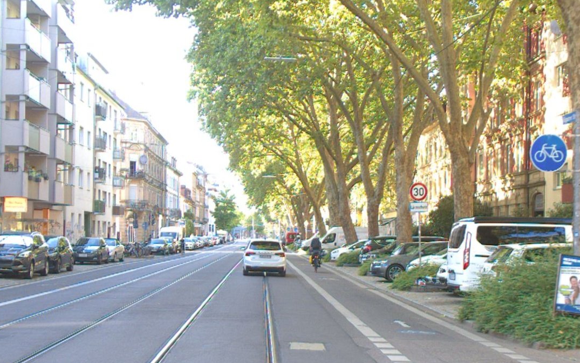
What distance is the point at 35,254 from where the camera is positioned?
108 feet

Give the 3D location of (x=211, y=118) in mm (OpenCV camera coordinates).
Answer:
(-6172, -4708, 68933)

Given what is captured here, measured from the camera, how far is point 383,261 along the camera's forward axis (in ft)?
107

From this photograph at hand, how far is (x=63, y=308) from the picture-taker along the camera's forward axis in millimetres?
17823

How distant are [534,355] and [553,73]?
42.2m

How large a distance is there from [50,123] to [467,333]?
1850 inches

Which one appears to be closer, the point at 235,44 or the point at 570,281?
the point at 570,281

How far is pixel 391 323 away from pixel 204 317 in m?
3.50

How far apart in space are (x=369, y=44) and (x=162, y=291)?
20.8 metres

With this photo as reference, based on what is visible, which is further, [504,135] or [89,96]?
[89,96]

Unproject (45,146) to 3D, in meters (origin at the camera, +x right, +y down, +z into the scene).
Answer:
(-15.19, -2.07, 54.06)

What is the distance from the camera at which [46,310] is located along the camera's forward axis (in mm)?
17551

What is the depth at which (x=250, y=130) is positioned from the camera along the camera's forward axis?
7522cm

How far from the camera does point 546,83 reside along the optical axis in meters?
52.9

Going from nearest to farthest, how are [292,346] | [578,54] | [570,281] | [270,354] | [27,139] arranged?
[270,354], [292,346], [570,281], [578,54], [27,139]

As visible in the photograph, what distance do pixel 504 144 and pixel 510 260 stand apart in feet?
150

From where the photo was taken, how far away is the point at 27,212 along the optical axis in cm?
5575

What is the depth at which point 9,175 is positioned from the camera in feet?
163

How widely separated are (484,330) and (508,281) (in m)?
0.94

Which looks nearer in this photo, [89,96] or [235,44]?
[235,44]

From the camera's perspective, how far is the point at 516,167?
190ft

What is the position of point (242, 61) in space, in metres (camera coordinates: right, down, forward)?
(-2.38, -5.66, 43.71)

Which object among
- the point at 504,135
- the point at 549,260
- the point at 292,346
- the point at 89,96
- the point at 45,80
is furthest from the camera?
the point at 89,96
